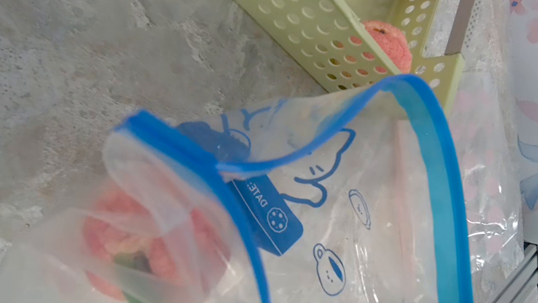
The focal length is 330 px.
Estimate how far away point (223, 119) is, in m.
0.23
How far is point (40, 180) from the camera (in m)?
0.17
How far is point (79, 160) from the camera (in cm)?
18.0
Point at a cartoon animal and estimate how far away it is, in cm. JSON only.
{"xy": [330, 270], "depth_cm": 29.6}
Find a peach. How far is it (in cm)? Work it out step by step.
Pixel: (390, 38)
Edge pixels: (376, 20), (411, 64)
Apparent size = √((411 - 376)² + (64 - 20)²) = 56 px
True size ≈ 4.2 cm
Depth = focal length · true size / apparent size = 330 · 4.2 / 56 = 24.8 cm
